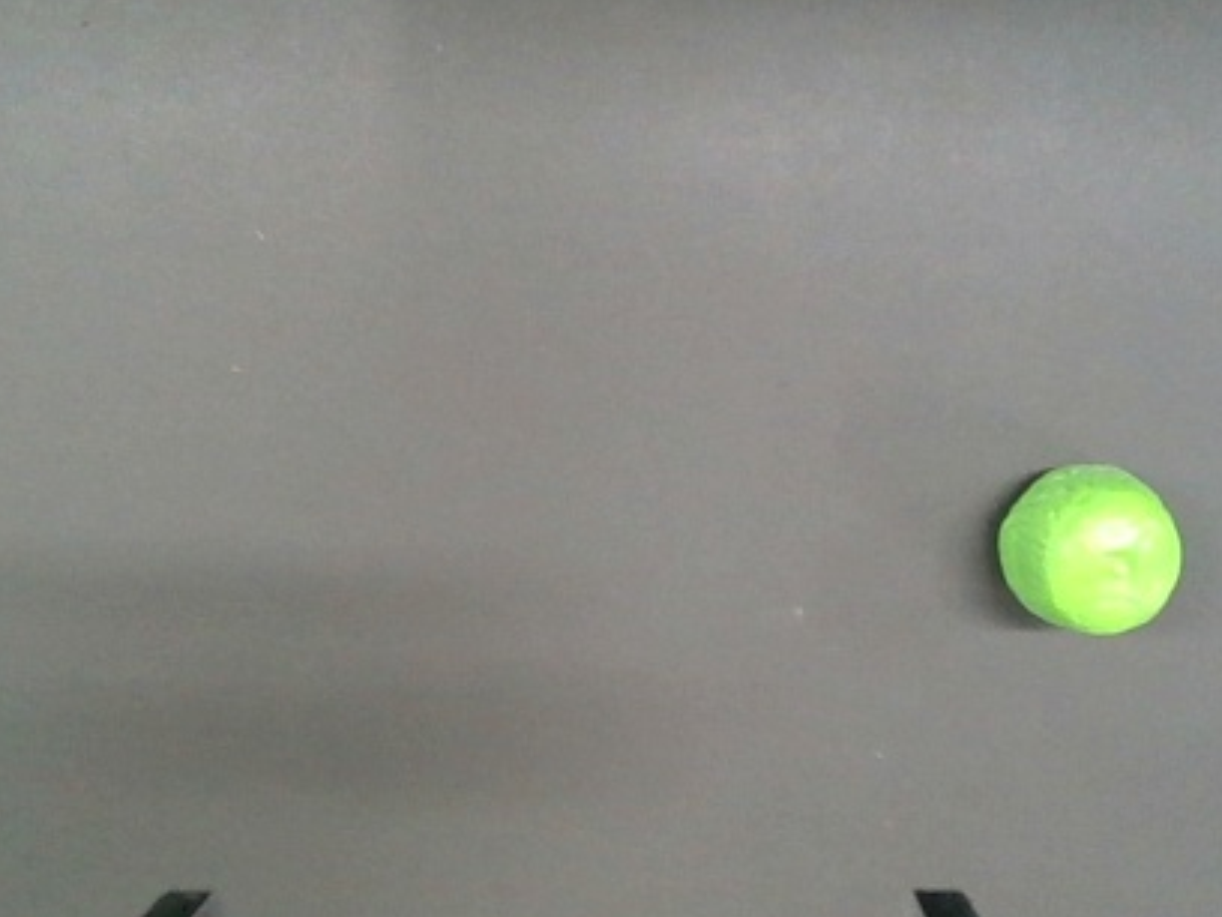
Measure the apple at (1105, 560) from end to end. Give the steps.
True size ≈ 7.6 cm
Endpoints: (1016, 501), (1166, 601)
Size in the image = sqrt((1166 - 1016)^2 + (601 - 501)^2) = 180 px
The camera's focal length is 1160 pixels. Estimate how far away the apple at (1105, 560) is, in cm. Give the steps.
Depth = focal length * true size / size in the image = 1160 * 7.6 / 180 = 49.0 cm
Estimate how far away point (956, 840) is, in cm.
59.2
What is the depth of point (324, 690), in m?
0.58
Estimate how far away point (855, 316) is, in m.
0.54
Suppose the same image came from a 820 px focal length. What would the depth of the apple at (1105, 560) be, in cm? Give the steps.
Depth = focal length * true size / size in the image = 820 * 7.6 / 180 = 34.6 cm
